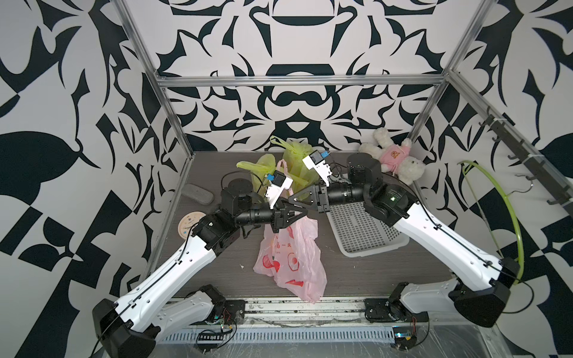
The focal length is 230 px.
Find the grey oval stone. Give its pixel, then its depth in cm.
(203, 197), 100.8 cm
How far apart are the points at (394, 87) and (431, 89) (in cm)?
15.9
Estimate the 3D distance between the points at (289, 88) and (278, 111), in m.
0.132
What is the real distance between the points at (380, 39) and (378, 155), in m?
0.523
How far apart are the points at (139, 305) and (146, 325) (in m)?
0.038
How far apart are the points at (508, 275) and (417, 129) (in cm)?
87.7
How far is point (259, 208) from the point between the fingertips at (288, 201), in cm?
7.5
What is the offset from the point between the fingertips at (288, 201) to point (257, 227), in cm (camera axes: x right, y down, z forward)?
-8.2, 7.5, 3.2
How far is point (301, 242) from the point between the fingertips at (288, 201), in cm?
13.4
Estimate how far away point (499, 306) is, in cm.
37.8
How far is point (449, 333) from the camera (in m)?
0.715
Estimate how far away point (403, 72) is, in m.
0.948
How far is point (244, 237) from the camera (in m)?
0.582
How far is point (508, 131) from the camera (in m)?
0.662
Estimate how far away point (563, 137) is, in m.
0.557
